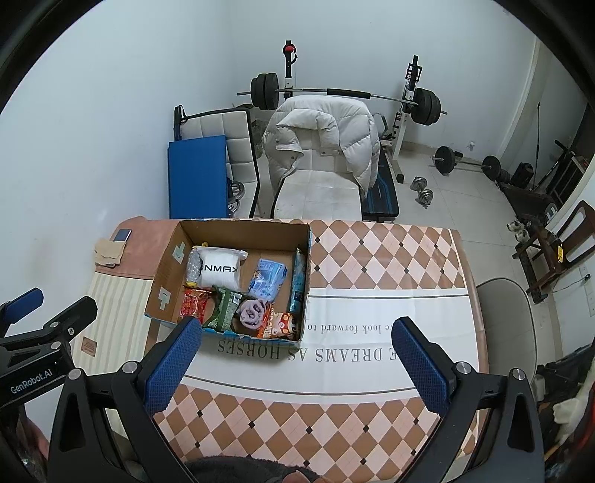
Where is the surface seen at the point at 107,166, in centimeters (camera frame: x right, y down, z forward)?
(-67.6, -31.0, 57.3)

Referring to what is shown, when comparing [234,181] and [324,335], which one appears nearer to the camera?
[324,335]

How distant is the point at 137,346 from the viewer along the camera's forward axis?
45.9 centimetres

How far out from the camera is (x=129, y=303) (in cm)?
52.3

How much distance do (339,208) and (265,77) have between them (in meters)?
1.197

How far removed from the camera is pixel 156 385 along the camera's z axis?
2.60 inches

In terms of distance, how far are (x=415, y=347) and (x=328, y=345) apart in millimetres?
416

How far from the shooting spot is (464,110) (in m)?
1.525

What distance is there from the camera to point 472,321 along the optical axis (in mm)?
463

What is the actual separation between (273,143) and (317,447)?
1243 millimetres

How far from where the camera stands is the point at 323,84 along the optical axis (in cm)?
162.4

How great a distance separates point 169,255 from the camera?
0.501 meters

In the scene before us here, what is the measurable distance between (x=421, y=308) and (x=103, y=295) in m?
0.929

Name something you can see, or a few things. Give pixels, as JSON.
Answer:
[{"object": "grey chair", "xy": [502, 316]}]

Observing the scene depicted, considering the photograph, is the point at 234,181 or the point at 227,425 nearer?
the point at 227,425

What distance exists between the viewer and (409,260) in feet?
1.879

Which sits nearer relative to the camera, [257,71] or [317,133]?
[317,133]

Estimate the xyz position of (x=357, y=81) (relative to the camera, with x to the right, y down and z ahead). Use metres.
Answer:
(0.555, -1.521, 1.562)
